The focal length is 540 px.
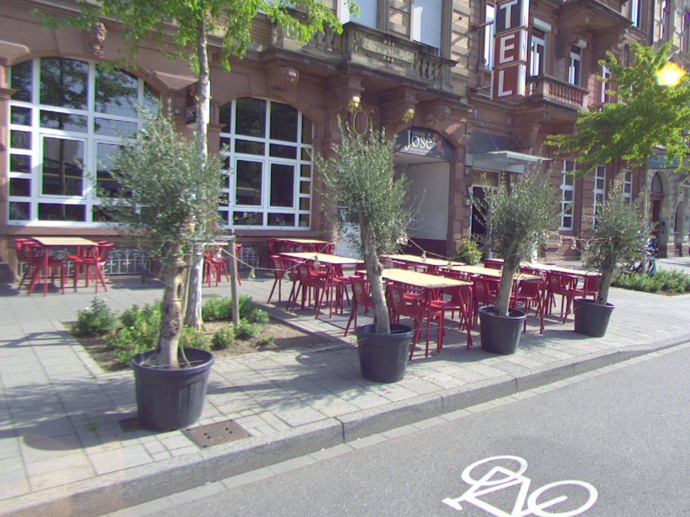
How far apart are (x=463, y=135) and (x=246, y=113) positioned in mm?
6550

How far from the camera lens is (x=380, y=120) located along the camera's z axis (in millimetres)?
13672

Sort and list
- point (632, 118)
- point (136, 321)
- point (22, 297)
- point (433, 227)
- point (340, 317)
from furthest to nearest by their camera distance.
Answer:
point (433, 227)
point (632, 118)
point (22, 297)
point (340, 317)
point (136, 321)

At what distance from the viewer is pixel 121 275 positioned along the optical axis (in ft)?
34.1

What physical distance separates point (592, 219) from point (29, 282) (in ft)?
29.1

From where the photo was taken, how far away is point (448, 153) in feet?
50.2

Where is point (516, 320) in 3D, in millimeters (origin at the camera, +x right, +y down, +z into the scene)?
(2488, 857, 7598)

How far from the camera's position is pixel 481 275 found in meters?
7.06

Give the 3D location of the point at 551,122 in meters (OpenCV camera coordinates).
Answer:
(7.23, -4.58, 18.00)

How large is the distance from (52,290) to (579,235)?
765 centimetres

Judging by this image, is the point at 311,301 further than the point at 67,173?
No

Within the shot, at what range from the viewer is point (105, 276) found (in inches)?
403

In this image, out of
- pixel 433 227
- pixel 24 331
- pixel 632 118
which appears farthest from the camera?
pixel 433 227

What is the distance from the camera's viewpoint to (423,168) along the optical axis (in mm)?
16723

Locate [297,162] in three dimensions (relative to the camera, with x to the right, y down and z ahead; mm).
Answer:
(-1075, -2181, 12798)

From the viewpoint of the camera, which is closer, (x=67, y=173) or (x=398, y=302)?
(x=398, y=302)

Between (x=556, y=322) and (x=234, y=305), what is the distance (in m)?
4.53

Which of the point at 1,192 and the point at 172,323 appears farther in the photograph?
the point at 1,192

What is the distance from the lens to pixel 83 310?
632 cm

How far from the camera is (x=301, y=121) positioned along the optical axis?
12.8 metres

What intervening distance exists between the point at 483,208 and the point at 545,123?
44.8 feet

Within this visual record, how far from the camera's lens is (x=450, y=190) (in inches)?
619

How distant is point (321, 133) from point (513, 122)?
7260 millimetres
